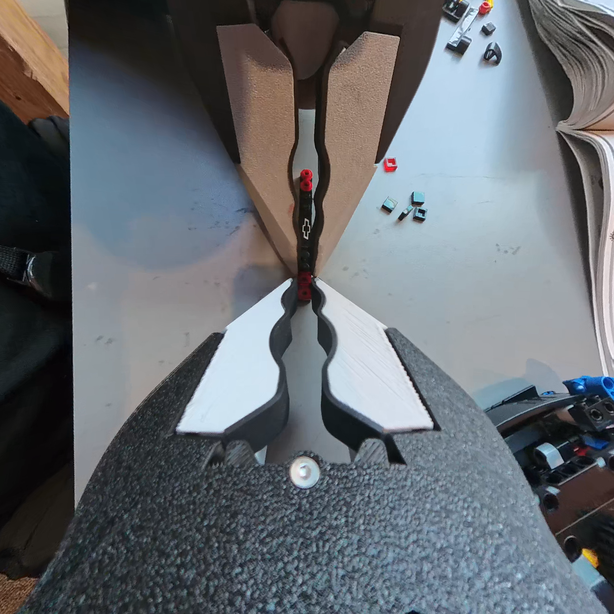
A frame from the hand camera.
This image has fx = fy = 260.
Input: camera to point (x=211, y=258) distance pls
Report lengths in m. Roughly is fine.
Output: Roughly 0.16 metres.
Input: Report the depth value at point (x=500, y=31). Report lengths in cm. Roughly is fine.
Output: Roughly 21 centimetres from the viewpoint.
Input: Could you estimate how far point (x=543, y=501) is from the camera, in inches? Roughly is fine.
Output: Close to 4 inches.
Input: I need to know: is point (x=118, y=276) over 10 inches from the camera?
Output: no
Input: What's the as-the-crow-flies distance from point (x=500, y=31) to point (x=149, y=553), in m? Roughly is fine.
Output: They're about 0.37 metres apart.
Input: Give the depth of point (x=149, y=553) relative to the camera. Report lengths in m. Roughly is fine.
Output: Its depth is about 0.04 metres.
